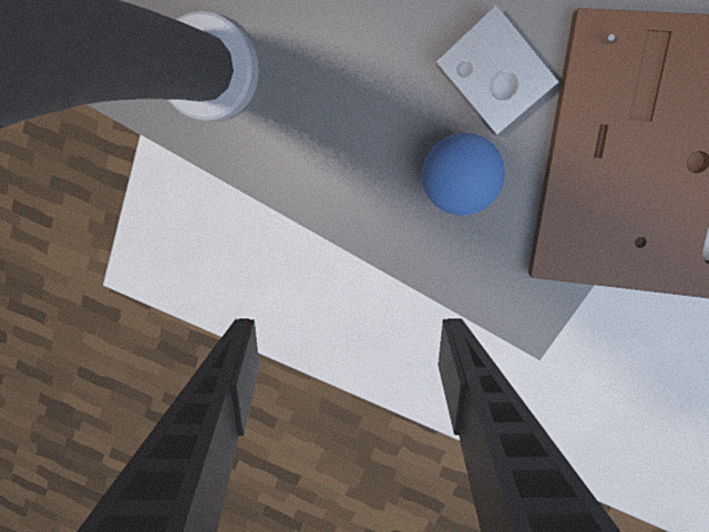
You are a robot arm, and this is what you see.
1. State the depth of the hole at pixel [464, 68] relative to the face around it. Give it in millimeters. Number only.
9
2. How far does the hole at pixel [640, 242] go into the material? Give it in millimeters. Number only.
8
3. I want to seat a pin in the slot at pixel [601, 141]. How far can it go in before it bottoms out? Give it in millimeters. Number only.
9
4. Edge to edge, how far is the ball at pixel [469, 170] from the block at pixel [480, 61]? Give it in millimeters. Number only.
7
